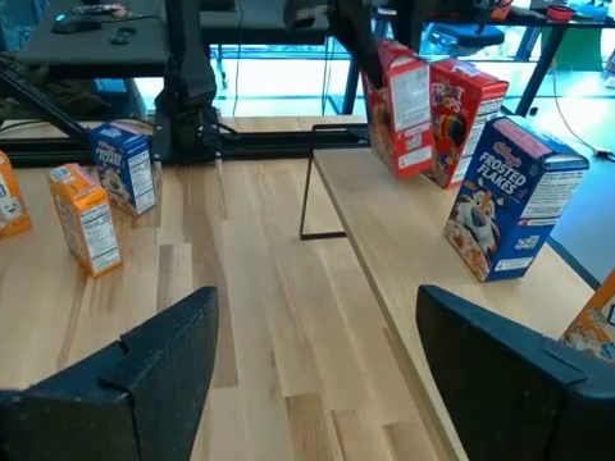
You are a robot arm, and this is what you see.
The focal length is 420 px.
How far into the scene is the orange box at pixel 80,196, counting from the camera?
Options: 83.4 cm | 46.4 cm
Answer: 46.4 cm
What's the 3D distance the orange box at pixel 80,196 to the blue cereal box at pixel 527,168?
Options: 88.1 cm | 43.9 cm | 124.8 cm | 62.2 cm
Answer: 43.9 cm
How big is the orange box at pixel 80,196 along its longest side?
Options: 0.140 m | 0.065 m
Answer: 0.140 m
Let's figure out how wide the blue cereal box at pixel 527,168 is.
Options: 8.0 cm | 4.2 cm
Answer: 8.0 cm
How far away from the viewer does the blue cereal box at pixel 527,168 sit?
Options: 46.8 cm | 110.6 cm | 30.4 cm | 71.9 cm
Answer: 30.4 cm
